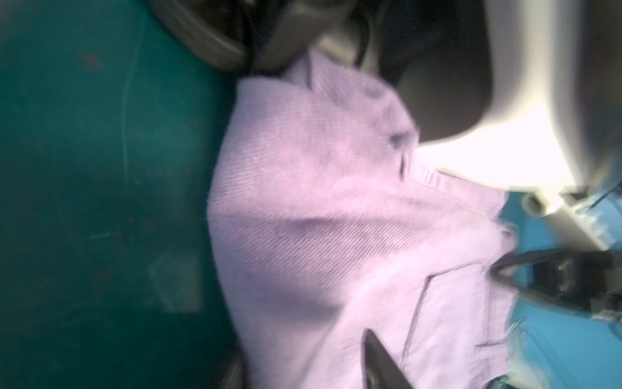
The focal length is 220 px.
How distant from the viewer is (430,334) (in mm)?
167

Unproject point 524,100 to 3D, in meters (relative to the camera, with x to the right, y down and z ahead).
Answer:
(0.062, -0.028, 0.062)

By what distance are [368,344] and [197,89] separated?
0.108 metres

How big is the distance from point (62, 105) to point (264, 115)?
0.174 ft

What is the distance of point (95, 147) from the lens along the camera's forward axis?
62 mm

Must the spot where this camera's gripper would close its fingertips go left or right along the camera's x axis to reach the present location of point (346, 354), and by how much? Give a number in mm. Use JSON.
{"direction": "right", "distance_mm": 20}

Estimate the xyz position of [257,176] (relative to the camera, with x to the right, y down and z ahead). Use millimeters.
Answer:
(-16, -8, 68)

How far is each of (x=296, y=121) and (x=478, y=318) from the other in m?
0.289

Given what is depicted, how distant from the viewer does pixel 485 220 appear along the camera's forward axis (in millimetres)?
183

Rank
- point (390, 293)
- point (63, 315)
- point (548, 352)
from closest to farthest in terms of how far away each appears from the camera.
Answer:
point (63, 315) < point (390, 293) < point (548, 352)

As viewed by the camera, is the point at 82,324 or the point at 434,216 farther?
the point at 434,216

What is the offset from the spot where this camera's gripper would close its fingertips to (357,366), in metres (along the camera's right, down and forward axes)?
(0.027, 0.029, 0.021)

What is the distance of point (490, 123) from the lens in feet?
0.237

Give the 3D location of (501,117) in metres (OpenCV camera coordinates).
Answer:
(0.061, -0.026, 0.068)

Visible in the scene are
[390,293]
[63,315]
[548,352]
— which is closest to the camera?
[63,315]

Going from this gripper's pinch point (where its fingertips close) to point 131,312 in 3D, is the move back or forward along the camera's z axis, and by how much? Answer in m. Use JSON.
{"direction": "back", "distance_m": 0.024}

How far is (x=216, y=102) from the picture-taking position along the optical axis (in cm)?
8.1

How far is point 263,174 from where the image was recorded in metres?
0.068

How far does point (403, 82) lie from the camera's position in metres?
0.078

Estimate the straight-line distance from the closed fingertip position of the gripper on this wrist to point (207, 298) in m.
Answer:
0.043

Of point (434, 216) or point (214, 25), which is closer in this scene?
point (214, 25)

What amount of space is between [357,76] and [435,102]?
0.029 meters

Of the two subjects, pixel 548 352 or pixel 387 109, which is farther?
pixel 548 352

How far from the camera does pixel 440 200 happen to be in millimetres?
131

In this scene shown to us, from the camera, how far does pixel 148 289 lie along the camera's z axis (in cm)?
7.3

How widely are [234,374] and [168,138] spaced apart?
0.074 metres

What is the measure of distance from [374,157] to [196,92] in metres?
0.068
